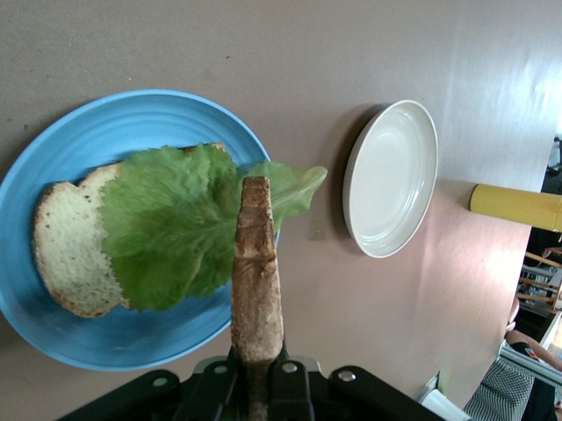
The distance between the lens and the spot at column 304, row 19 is 11.9 in.
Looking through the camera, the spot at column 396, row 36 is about 15.6 in away.
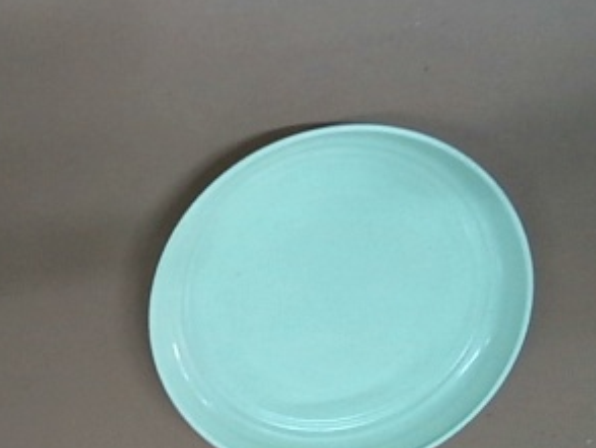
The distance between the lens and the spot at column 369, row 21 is 15.3 in.
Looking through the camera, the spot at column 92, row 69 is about 14.4 in away.
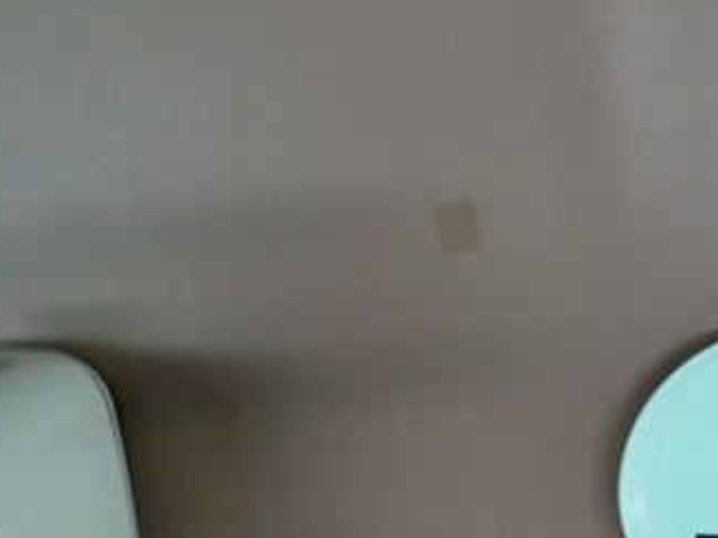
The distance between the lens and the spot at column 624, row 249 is 19.0 in.
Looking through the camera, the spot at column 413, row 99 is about 19.5 in away.
